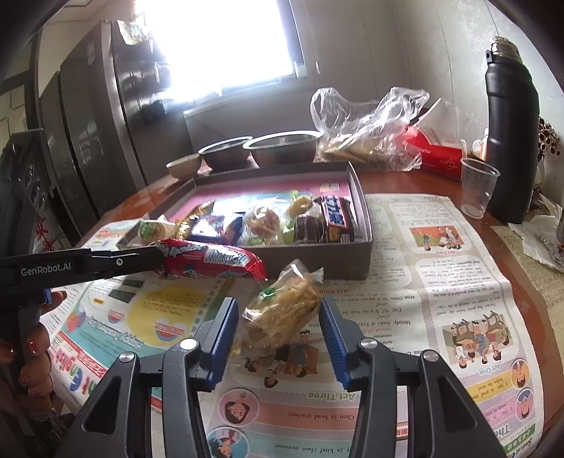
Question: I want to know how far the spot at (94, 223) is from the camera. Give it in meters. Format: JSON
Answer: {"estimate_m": 1.015}

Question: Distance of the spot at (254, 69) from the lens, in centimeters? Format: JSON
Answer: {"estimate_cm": 106.7}

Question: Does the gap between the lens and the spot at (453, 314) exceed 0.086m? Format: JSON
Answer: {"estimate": true}

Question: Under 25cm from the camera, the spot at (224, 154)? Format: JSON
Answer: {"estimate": false}

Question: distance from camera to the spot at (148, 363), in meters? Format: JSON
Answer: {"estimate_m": 0.065}

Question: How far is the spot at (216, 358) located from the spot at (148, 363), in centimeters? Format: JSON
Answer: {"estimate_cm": 2.9}

